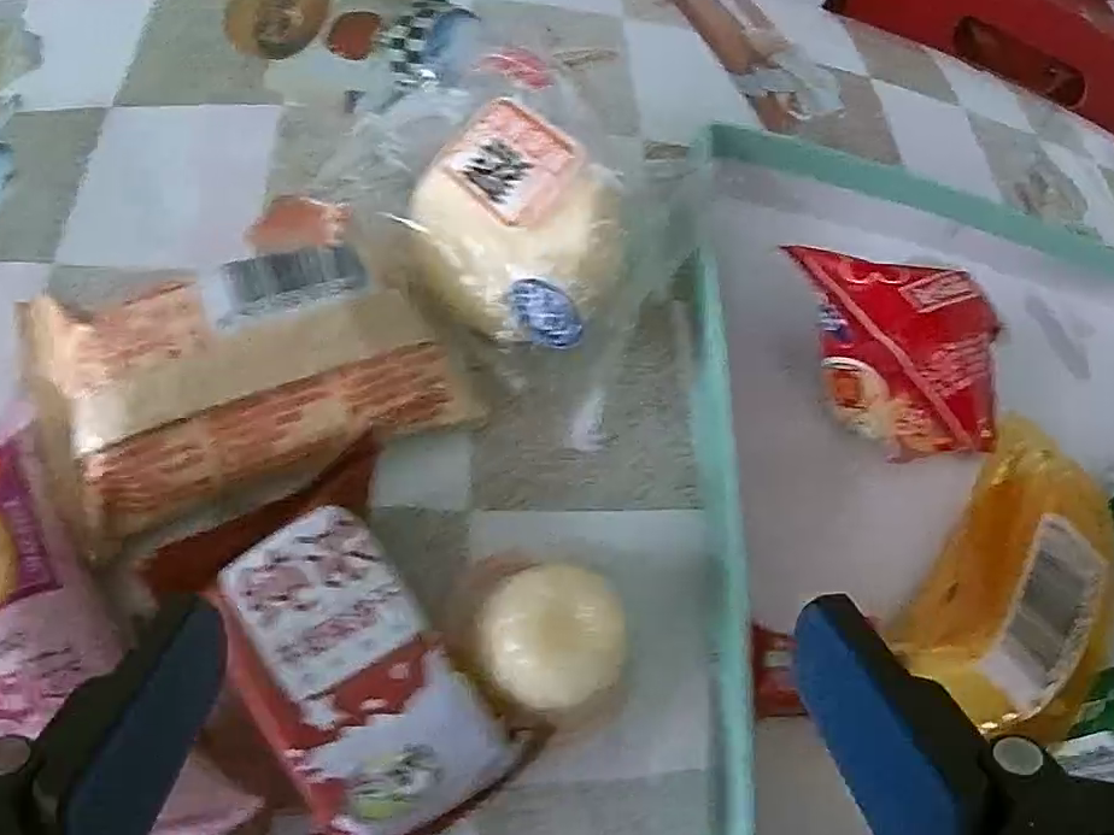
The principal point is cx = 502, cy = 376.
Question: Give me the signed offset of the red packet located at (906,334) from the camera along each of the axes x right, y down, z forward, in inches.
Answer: 3.9, -0.6, 6.4

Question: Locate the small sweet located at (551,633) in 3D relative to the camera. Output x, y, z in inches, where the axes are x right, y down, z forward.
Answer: 0.4, 1.7, 5.2

